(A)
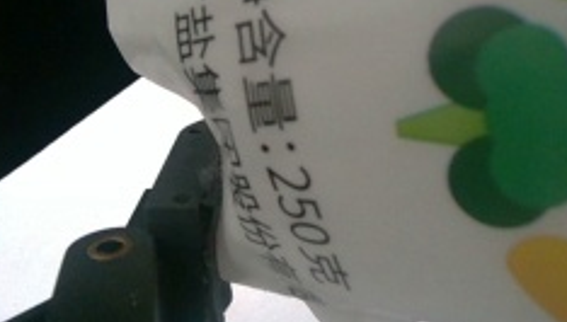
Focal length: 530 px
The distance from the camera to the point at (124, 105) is 41.7cm.
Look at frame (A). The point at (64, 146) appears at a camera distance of 38.6cm.
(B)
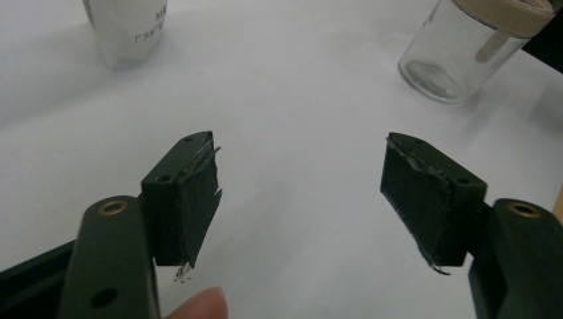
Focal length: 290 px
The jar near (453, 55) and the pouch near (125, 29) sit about 25.6cm from each other.
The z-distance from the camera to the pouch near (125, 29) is 17.9cm.
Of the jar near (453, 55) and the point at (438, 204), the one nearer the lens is the point at (438, 204).
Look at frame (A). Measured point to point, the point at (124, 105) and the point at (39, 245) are 15.3cm apart.
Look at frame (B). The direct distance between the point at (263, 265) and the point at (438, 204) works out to 9.2cm.
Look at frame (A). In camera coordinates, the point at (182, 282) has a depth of 8.4cm.
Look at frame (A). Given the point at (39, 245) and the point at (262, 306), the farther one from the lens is the point at (39, 245).
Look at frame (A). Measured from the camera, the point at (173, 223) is 8.4cm away.
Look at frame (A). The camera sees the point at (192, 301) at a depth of 8.4cm.
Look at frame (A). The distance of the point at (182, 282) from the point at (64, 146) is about 33.6cm.
